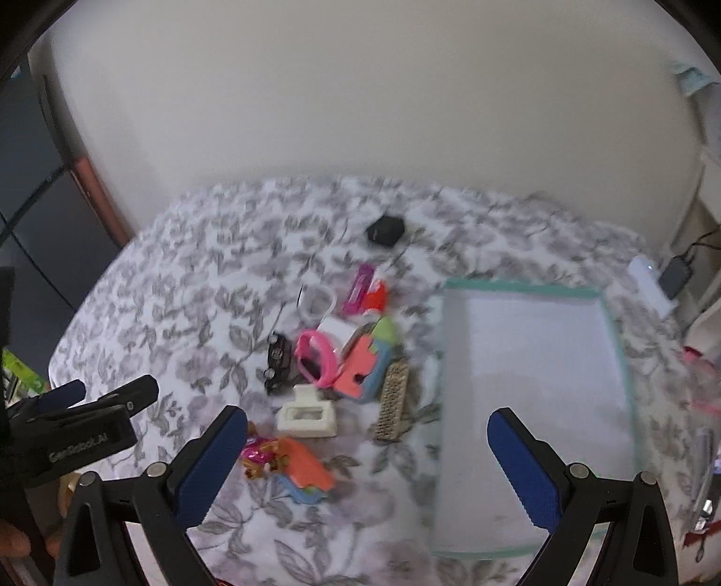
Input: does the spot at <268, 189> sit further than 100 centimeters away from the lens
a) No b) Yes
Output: a)
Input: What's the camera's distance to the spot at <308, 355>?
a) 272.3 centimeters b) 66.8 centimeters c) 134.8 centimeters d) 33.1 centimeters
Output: d)
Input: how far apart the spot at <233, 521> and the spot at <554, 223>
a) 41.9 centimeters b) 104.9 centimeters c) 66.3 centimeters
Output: c)
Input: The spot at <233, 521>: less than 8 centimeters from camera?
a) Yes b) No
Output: b)
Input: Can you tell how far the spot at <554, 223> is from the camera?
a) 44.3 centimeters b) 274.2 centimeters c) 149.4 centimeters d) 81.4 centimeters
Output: a)
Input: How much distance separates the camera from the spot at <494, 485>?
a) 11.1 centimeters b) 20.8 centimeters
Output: b)
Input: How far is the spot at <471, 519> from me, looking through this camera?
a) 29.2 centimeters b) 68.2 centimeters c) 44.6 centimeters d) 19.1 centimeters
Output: d)
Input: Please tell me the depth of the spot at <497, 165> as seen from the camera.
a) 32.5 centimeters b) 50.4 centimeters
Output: b)
